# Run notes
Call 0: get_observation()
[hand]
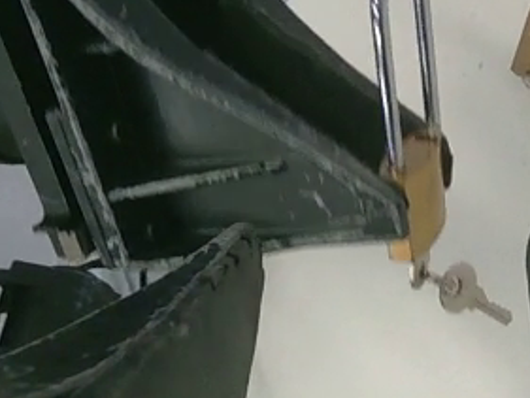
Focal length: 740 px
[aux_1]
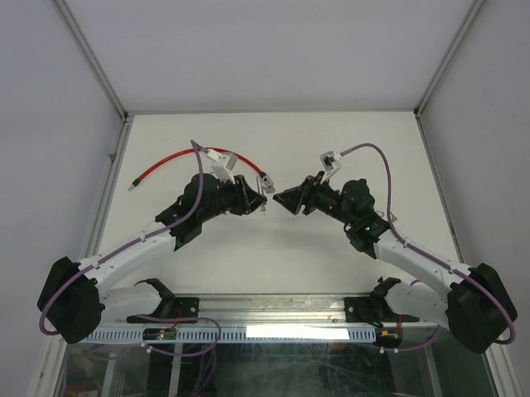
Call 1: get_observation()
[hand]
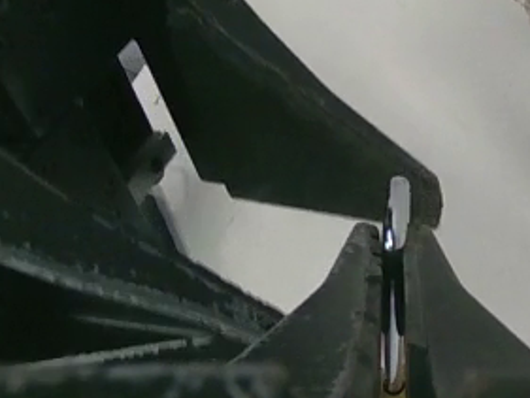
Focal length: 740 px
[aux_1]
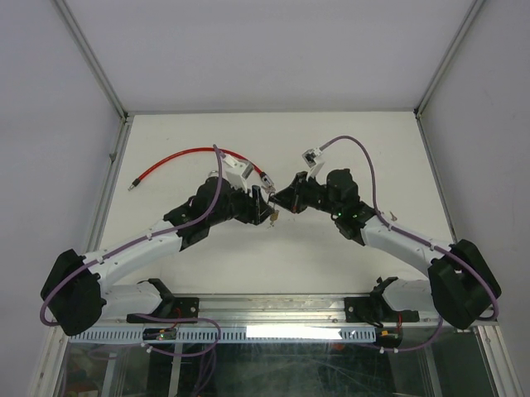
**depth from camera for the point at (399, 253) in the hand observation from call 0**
roughly 197mm

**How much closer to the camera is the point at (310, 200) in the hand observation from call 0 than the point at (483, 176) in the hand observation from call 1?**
161mm

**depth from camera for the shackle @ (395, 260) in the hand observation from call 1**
roughly 119mm

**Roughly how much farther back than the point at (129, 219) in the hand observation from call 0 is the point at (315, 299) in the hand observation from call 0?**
roughly 282mm

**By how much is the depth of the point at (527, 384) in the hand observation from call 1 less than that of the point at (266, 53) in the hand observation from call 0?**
188mm

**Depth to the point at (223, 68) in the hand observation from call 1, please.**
roughly 187mm

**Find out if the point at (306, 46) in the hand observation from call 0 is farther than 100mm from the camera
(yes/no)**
yes

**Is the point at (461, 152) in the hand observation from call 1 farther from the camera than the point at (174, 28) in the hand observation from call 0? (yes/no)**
yes

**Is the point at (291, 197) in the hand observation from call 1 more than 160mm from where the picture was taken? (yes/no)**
yes

